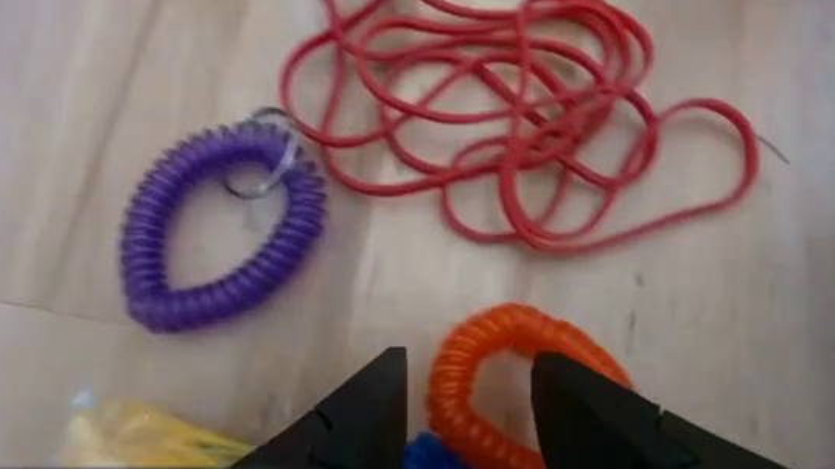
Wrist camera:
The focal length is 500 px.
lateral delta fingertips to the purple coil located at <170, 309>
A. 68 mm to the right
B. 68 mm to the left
B. 68 mm to the left
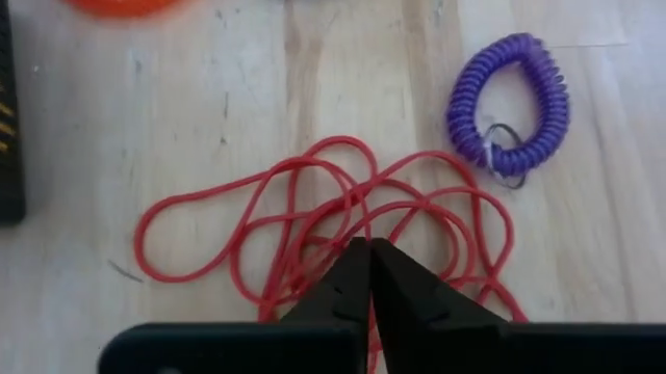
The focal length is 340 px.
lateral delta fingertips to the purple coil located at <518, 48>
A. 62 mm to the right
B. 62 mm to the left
A. 62 mm to the right
